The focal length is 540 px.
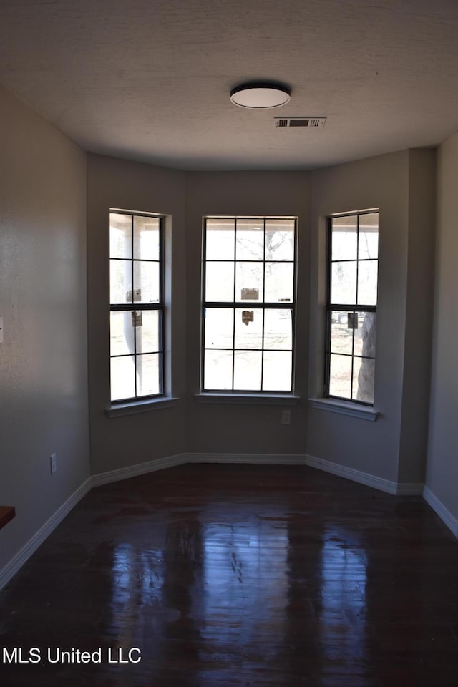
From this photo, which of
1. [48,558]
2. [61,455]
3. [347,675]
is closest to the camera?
[347,675]

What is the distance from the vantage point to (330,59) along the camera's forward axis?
253cm

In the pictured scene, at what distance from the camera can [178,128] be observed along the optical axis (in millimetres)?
3582

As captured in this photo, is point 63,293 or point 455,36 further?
point 63,293

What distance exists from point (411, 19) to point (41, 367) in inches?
106

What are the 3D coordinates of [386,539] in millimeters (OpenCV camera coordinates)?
(1018, 1269, 3473)

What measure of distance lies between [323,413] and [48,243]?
8.97 feet

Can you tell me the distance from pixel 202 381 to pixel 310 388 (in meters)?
1.00

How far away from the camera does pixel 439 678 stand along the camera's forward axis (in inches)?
87.1

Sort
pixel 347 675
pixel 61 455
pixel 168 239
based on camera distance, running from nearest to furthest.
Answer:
pixel 347 675, pixel 61 455, pixel 168 239

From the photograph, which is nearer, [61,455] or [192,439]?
[61,455]

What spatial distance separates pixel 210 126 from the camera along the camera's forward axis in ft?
11.6

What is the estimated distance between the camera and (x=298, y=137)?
3773 mm

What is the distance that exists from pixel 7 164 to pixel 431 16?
217 cm

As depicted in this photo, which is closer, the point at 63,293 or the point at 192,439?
the point at 63,293

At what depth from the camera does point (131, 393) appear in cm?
464

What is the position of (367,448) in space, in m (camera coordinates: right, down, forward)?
(1.15, 0.87, 4.45)

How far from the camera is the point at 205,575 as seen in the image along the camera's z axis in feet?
9.83

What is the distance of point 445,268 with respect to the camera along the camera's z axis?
3.87 m

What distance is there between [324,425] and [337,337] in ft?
2.61

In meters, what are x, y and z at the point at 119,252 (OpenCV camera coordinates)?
(-0.91, -0.76, 4.48)

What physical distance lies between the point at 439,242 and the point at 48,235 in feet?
9.13

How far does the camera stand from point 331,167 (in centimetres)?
460
